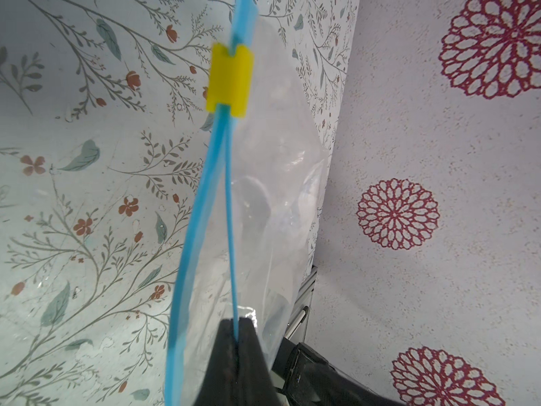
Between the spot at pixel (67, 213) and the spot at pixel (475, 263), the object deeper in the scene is the spot at pixel (475, 263).
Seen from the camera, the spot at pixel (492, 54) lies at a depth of fifty-two centimetres.
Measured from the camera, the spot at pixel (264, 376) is six centimetres away.
